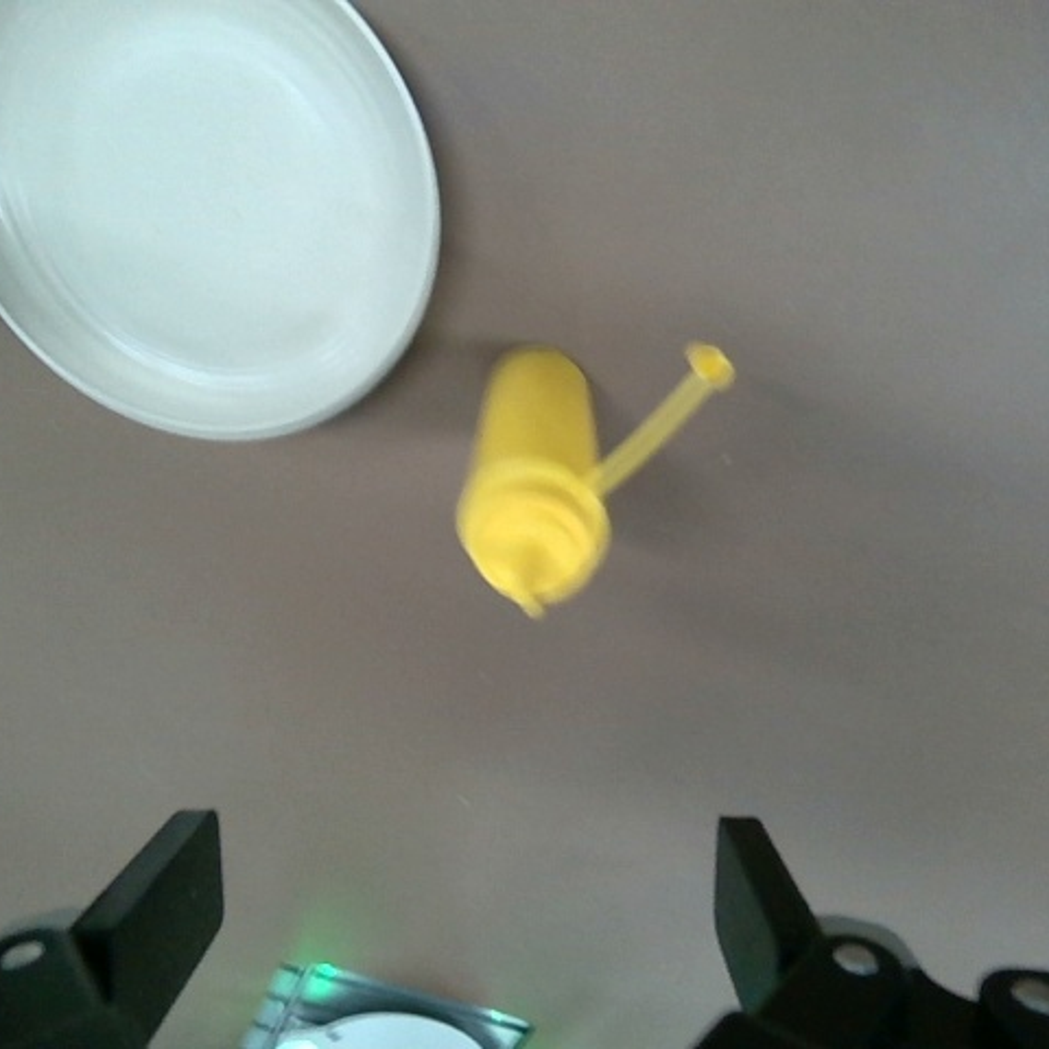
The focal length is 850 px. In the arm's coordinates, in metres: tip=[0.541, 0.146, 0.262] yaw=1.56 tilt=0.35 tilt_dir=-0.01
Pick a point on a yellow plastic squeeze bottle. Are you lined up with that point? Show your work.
Yellow plastic squeeze bottle: pixel (534, 519)
Going straight down, the gripper lands at: (492, 542)
Gap right in the picture ≈ 0.014 m
Gap up in the picture ≈ 0.009 m
Picture right, in the arm's axes = (cos(yaw), sin(yaw)) = (cos(1.56), sin(1.56)) = (0.011, 1.000)
Picture up, in the arm's axes = (-sin(yaw), cos(yaw)) = (-1.000, 0.011)
Move = gap right * picture right + gap up * picture up = 0.014 * (0.011, 1.000) + 0.009 * (-1.000, 0.011) = (-0.009, 0.014) m
New position = tip + move = (0.541, 0.146) + (-0.009, 0.014) = (0.532, 0.160) m
Length of the move = sqrt((-0.009)^2 + 0.014^2) = 0.017 m
Lined up (within 0.02 m)? 0.017 < 0.02, so yes
